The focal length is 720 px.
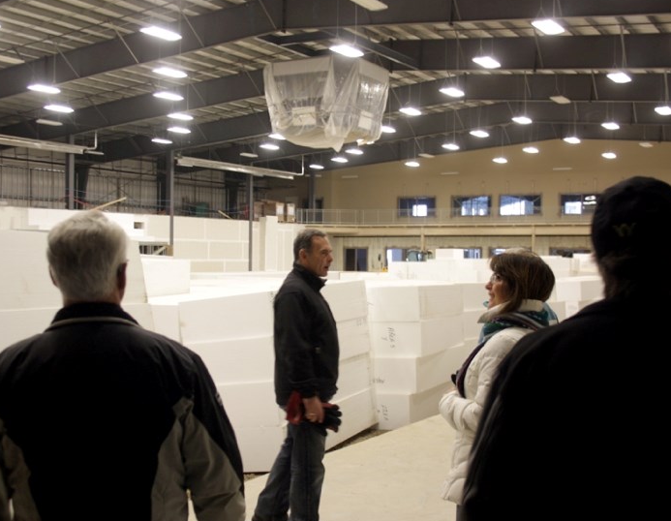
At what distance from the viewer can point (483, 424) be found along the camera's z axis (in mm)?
1216

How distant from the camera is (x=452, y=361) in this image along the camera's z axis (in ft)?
25.1

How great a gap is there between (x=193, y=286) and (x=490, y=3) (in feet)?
18.7

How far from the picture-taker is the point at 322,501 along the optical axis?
4.34 metres

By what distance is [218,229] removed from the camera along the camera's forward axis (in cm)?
2513

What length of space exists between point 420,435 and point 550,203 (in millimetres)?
25807

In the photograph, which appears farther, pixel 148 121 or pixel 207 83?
pixel 148 121

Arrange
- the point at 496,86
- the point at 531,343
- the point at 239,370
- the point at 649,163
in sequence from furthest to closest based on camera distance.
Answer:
the point at 649,163
the point at 496,86
the point at 239,370
the point at 531,343

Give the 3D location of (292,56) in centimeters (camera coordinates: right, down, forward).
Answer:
(-97, -463, 1629)

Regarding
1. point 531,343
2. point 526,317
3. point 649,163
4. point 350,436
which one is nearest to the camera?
point 531,343

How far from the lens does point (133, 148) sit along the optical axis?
2479cm

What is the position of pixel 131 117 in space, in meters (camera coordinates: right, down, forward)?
(-5.24, -3.67, 18.41)

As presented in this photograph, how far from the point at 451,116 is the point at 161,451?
67.7 ft

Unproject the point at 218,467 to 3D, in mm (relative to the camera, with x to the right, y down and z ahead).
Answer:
(-277, 489, 1695)

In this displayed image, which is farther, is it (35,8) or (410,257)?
(410,257)

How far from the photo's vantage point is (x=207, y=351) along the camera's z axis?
17.5 feet

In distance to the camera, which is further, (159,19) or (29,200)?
(29,200)

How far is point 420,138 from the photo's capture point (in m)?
27.4

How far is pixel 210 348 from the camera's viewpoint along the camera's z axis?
536 cm

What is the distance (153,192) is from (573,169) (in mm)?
17690

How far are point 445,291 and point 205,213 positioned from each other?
24716mm

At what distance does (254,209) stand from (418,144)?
6937 millimetres

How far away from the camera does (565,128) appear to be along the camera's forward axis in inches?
945
